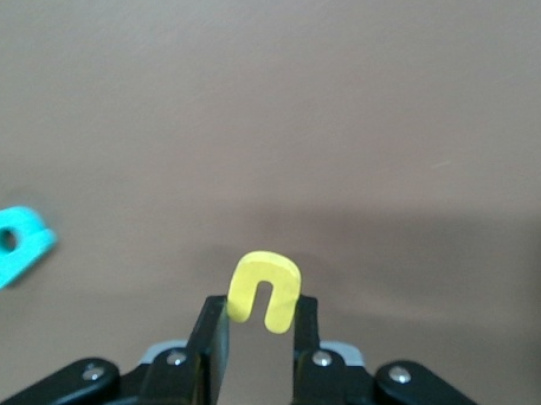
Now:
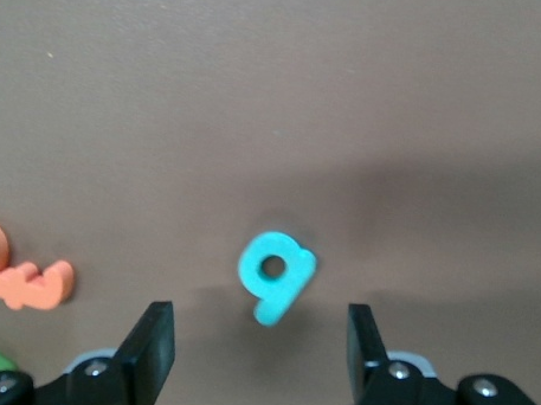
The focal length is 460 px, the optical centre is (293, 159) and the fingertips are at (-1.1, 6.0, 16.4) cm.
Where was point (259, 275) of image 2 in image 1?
out of view
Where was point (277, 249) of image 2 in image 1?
[17, 223]
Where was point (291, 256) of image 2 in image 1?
[29, 232]
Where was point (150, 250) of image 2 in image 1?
out of view
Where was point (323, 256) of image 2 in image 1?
[64, 238]
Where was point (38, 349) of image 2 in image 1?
out of view
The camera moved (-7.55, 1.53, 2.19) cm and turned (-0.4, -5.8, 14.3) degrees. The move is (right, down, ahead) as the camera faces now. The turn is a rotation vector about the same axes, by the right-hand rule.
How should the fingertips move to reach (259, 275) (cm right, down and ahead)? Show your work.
In image 1: out of view, so can't triangulate
Depth by eye ≈ 16.9 cm
Right of the camera = (x - centre x) · depth / focal length = (259 - 293) · 16.9 / 460 = -1.2 cm
Down from the camera = (y - centre y) · depth / focal length = (275 - 159) · 16.9 / 460 = 4.3 cm
Offset = (right, down, depth) - fingertips = (-1.2, 4.3, 16.9) - (-1.1, 6.0, 16.4) = (-0.1, -1.7, 0.5) cm
Between the fingers? maybe
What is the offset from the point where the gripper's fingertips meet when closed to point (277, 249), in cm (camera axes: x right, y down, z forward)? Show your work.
In image 1: (17, 223)
Lens distortion: small
Without the rotation = (17, 223) rotated by (0.4, 5.8, -14.3) degrees = (99, 274)
Parallax in x = 99 - 277 = -178 px
Pixels from centre = 99 - 293 = -194 px
Depth = (focal length · move right - pixels from centre · move ahead) / parallax = (460 · (-7.55) - (-194) · 2.19) / (-178) = (-3473 - (-424.86)) / (-178) = -3048.14 / (-178) = 17.1 cm
Right of the camera = (x - centre x) · depth / focal length = (277 - 293) · 17.1 / 460 = -0.6 cm
Down from the camera = (y - centre y) · depth / focal length = (249 - 159) · 17.1 / 460 = 3.3 cm
Offset = (right, down, depth) - fingertips = (-0.6, 3.3, 17.1) - (-1.1, 6.0, 16.4) = (0.5, -2.7, 0.7) cm
Between the fingers? no
